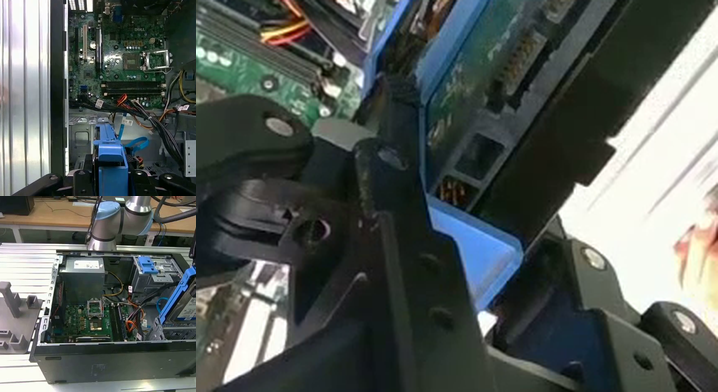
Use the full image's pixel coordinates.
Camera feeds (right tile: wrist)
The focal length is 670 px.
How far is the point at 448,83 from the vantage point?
137mm

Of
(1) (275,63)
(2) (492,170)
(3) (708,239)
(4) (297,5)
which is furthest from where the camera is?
(3) (708,239)

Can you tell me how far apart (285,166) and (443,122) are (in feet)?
0.118

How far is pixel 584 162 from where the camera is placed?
119 mm

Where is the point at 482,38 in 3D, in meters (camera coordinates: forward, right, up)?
(0.127, 0.005, 0.030)

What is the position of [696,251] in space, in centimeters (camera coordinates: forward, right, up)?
(46.5, 16.2, -3.7)

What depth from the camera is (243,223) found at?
0.103m

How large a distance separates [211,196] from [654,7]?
0.073m

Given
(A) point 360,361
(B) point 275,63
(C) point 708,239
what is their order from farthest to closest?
1. (C) point 708,239
2. (B) point 275,63
3. (A) point 360,361

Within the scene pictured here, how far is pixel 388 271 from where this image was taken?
0.275 feet

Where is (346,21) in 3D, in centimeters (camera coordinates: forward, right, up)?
(32.3, -5.5, 8.6)

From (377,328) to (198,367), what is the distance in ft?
1.303

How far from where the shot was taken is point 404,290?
0.082 meters

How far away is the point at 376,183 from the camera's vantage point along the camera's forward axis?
0.344ft

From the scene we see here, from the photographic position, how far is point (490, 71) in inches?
4.63

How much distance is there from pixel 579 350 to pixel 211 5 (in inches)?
12.84

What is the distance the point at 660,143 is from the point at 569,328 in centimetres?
37.7

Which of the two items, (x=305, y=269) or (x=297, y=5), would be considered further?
(x=297, y=5)

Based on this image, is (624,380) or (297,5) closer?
(624,380)

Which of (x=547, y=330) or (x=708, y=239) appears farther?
(x=708, y=239)

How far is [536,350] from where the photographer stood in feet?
0.395

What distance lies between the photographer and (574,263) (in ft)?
0.402

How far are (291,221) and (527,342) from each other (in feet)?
0.163
